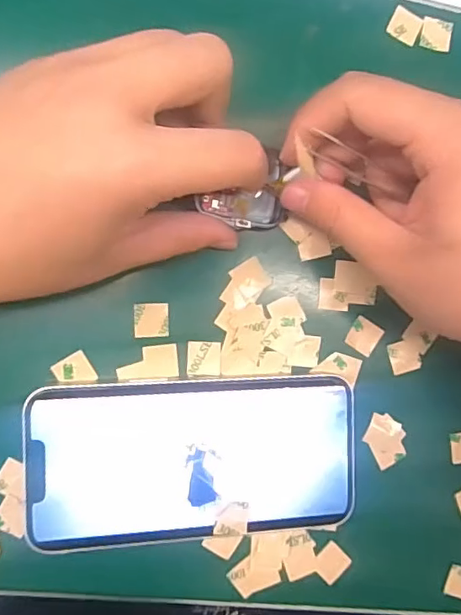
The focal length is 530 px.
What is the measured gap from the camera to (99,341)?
0.24 m

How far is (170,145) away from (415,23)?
0.16m

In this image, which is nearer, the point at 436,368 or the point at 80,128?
the point at 80,128

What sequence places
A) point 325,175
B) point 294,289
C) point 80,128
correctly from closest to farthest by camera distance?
point 80,128 < point 325,175 < point 294,289

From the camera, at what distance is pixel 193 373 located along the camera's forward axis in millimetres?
246

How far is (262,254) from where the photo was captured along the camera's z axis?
9.76 inches

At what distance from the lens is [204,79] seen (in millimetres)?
182

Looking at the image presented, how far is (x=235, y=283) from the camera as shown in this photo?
9.70 inches

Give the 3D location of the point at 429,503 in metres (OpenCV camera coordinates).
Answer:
(0.099, 0.097, 0.268)

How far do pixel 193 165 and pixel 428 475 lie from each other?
0.637 feet

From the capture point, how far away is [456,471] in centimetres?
26.8

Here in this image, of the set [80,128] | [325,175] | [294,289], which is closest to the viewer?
[80,128]

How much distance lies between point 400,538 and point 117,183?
218 mm

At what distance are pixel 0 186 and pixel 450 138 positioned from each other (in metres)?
0.15

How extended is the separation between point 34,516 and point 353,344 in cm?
16.0

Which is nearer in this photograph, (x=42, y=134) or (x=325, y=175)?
(x=42, y=134)

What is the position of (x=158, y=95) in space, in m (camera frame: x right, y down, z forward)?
(-0.023, -0.070, 0.173)

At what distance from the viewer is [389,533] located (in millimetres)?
266

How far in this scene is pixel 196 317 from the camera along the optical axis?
0.24 meters

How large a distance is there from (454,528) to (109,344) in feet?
0.64

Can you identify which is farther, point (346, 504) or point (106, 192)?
point (346, 504)

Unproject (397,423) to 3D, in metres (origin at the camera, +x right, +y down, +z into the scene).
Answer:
(0.081, 0.056, 0.261)

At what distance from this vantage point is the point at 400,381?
0.857ft
